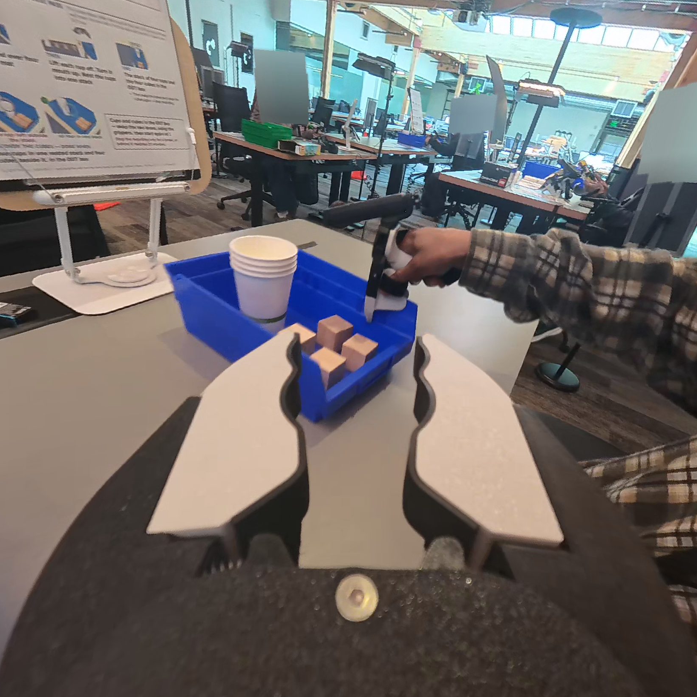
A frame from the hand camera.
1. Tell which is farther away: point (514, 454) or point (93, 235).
Looks like point (93, 235).
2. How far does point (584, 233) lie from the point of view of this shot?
Looks like 73.6 in.
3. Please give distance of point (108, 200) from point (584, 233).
My estimate is 85.7 in.
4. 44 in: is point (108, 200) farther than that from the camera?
No.
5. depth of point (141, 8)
Estimated at 19.4 in.
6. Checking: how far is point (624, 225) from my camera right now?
Roughly 70.9 in from the viewpoint.
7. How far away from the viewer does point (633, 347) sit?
Maybe 16.2 in.
